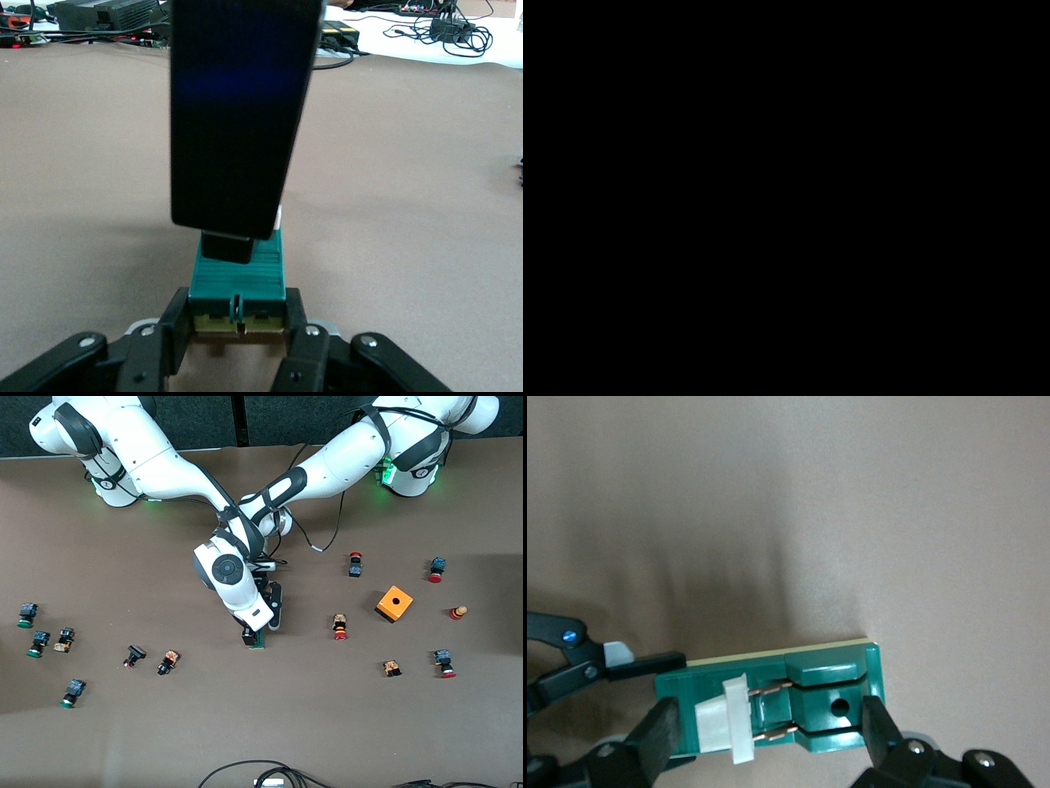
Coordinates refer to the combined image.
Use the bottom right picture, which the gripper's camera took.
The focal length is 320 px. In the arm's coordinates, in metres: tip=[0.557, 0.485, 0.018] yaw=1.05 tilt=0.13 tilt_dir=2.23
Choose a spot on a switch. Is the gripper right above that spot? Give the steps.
Switch: pixel (833, 702)
Spot straight below the gripper: (769, 708)
Error right in the picture ~ 0.031 m
Error up in the picture ~ 0.007 m
Picture right, in the arm's axes = (cos(yaw), sin(yaw)) = (cos(1.05), sin(1.05)) = (0.498, 0.867)
Picture up, in the arm's axes = (-sin(yaw), cos(yaw)) = (-0.867, 0.498)
Move = error right * picture right + error up * picture up = 0.031 * (0.498, 0.867) + 0.007 * (-0.867, 0.498) = (0.009, 0.030) m
Target = tip + move = (0.557, 0.485) + (0.009, 0.030) = (0.566, 0.515) m
Distance to move = sqrt(0.009**2 + 0.030**2) = 0.031 m
Lined up (within 0.02 m)? 0.031 >= 0.02, so no
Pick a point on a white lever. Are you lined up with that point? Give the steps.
White lever: pixel (727, 724)
Spot straight below the gripper: (769, 708)
Error right in the picture ~ -0.019 m
Error up in the picture ~ -0.001 m
Picture right, in the arm's axes = (cos(yaw), sin(yaw)) = (cos(1.05), sin(1.05)) = (0.498, 0.867)
Picture up, in the arm's axes = (-sin(yaw), cos(yaw)) = (-0.867, 0.498)
Move = error right * picture right + error up * picture up = -0.019 * (0.498, 0.867) + (-0.001) * (-0.867, 0.498) = (-0.009, -0.017) m
Target = tip + move = (0.557, 0.485) + (-0.009, -0.017) = (0.548, 0.468) m
Distance to move = sqrt((-0.009)**2 + (-0.017)**2) = 0.019 m
Lined up (within 0.02 m)? 0.019 < 0.02, so yes
